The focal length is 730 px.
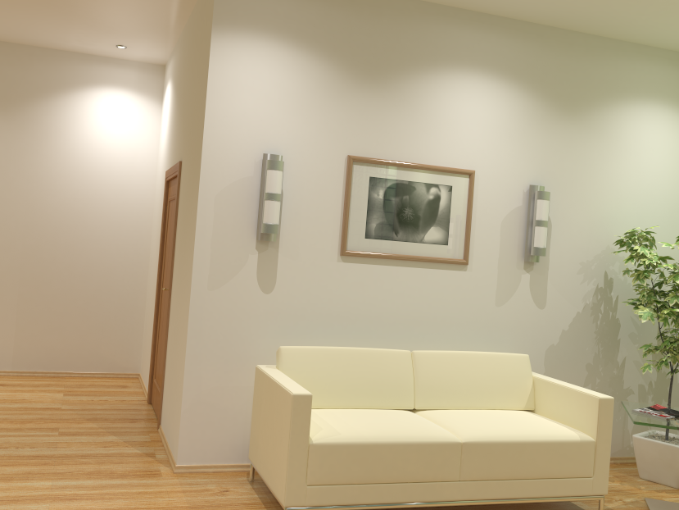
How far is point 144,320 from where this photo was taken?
7.73m

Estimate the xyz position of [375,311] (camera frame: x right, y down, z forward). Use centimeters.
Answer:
(25, 40, 515)

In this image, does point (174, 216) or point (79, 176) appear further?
point (79, 176)

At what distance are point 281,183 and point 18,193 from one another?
3.81 meters

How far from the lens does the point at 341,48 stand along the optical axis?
5.00 metres

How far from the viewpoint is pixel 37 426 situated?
18.1 feet

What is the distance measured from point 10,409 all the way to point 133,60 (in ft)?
12.3

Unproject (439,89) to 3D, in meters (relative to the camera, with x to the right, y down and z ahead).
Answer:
(0.72, -1.20, 5.26)

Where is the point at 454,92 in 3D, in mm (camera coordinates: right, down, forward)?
(844, -1189, 5303)

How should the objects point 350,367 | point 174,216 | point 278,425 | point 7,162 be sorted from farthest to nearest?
point 7,162 → point 174,216 → point 350,367 → point 278,425

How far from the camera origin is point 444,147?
529 cm

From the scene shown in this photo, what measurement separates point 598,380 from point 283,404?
296cm

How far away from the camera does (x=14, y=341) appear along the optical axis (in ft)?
23.9

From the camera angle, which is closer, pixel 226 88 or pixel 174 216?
pixel 226 88

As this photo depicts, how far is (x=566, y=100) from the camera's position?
5.62 meters

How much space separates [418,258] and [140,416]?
8.96ft

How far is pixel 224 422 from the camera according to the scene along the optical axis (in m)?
4.81

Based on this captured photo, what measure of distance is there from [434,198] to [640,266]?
1723 millimetres

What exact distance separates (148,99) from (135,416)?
11.2ft

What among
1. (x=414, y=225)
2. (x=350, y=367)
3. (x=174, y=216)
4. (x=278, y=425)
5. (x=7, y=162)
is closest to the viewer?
(x=278, y=425)

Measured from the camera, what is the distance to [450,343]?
17.6 ft

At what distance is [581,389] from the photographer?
15.6 feet

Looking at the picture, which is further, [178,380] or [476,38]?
[476,38]
